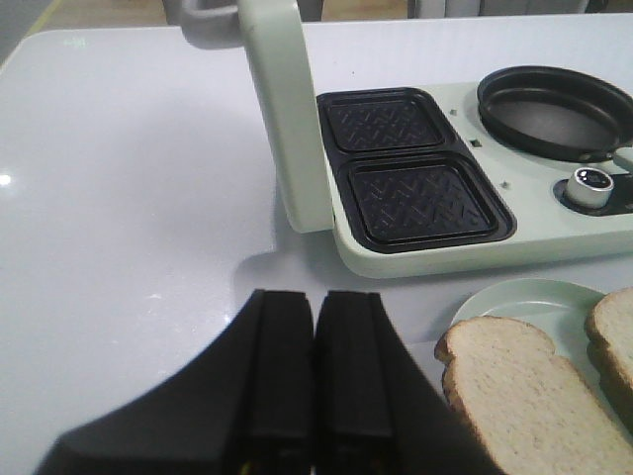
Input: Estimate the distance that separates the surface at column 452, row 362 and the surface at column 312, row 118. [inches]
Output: Roughly 7.7 inches
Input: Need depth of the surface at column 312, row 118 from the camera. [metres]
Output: Roughly 0.283 metres
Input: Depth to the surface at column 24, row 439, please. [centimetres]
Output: Roughly 32.3 centimetres
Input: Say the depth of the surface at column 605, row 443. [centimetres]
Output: Roughly 31.4 centimetres
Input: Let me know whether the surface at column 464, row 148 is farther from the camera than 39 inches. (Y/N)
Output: N
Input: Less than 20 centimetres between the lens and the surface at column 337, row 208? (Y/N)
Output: N
